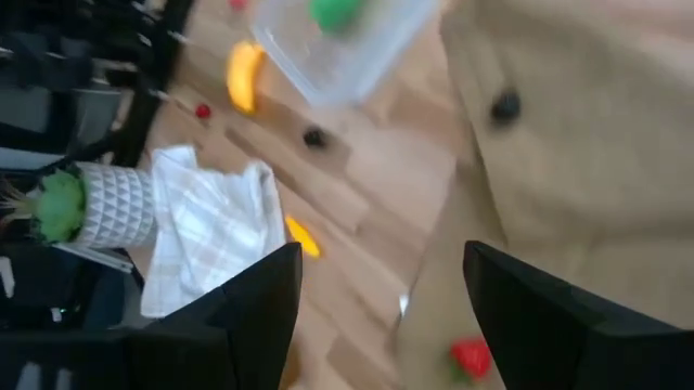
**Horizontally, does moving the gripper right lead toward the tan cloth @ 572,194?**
yep

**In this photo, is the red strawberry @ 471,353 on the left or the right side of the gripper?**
right

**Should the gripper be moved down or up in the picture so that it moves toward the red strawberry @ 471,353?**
down

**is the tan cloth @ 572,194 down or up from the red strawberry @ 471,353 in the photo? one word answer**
up

